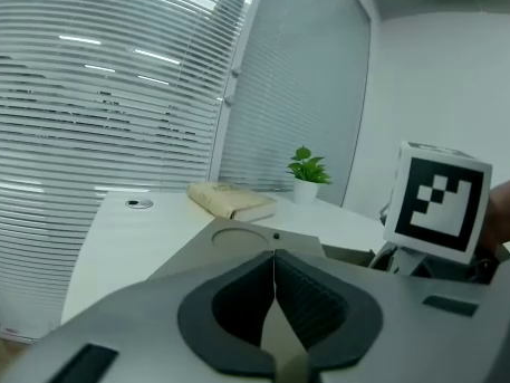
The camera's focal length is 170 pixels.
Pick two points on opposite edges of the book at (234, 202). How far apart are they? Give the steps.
Physical size ≈ 25.4 cm
Edge pixels: (186, 190), (274, 212)
Size in pixels = sqrt((274 - 186)^2 + (212 - 190)^2) = 91 px
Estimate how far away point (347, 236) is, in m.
0.411
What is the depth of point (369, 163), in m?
1.206
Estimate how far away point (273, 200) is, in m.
0.460
